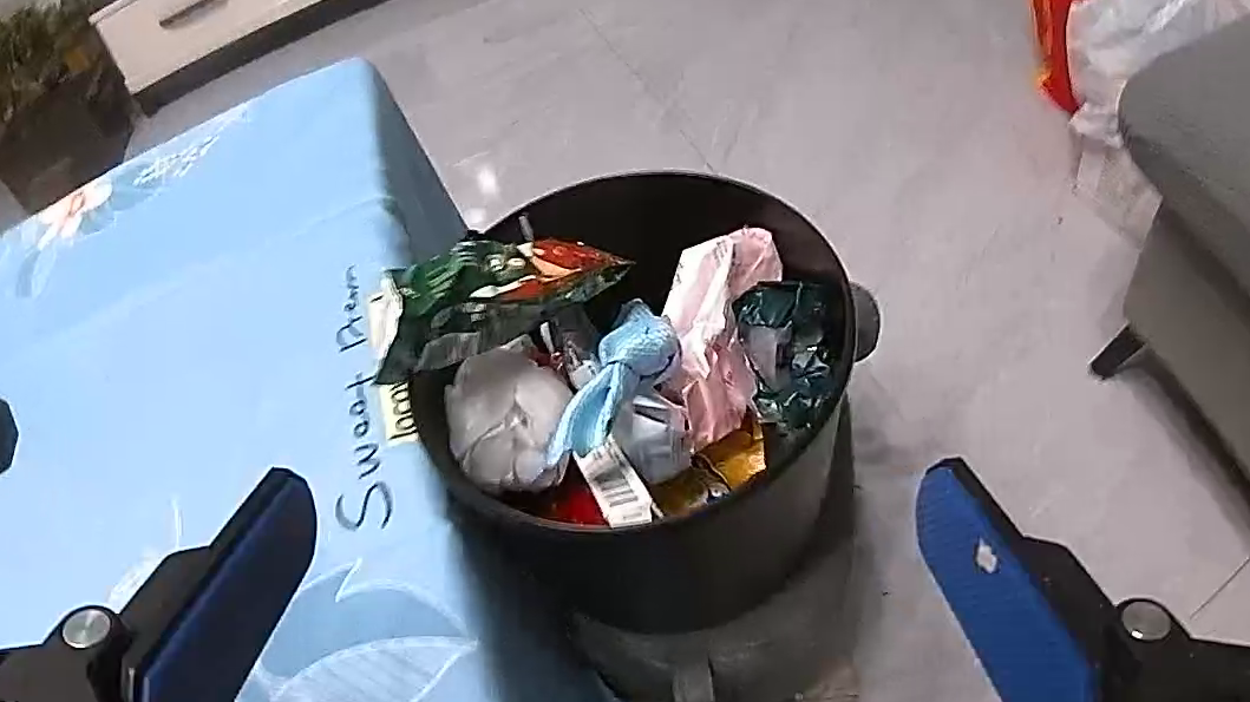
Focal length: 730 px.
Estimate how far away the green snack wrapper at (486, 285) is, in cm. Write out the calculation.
True size ≈ 5.2 cm
Edges: (464, 238), (512, 340)
Size in pixels = √((512 − 464)² + (340 − 238)²) = 113 px
Distance = focal length × true size / size in pixels = 730 × 5.2 / 113 = 33.6 cm
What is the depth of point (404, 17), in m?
1.779
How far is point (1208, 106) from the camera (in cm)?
43.4
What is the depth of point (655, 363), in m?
0.339
